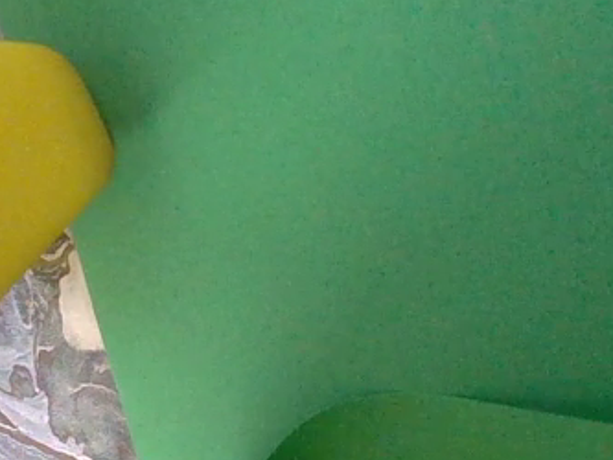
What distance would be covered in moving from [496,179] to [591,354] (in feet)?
0.053

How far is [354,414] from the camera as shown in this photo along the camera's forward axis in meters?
0.076

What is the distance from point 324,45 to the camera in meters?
0.066

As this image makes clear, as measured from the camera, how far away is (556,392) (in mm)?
63

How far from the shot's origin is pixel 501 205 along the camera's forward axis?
61 millimetres

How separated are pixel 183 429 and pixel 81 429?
2.8 centimetres

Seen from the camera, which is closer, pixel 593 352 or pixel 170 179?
pixel 593 352

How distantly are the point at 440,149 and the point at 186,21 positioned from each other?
30mm

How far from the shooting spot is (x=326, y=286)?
0.074m

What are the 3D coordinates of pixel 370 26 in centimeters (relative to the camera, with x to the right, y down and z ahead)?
(0.5, -1.7, 6.3)

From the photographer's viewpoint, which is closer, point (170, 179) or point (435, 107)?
point (435, 107)

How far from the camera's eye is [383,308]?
7.1 centimetres

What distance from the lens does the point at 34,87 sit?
0.069 metres

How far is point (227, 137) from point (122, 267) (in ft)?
0.092

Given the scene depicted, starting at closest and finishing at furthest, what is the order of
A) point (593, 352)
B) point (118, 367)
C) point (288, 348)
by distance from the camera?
point (593, 352) → point (288, 348) → point (118, 367)

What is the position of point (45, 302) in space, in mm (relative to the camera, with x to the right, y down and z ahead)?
(-41, 11, 109)

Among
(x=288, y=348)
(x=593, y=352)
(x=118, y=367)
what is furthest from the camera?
(x=118, y=367)

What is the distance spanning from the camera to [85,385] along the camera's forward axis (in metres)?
0.109

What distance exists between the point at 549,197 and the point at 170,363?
55 millimetres

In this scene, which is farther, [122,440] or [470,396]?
[122,440]

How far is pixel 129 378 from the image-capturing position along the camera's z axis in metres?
0.101

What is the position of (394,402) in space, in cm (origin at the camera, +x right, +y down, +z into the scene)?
(0.9, 1.7, 7.2)

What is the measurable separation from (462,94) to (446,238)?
0.012 m
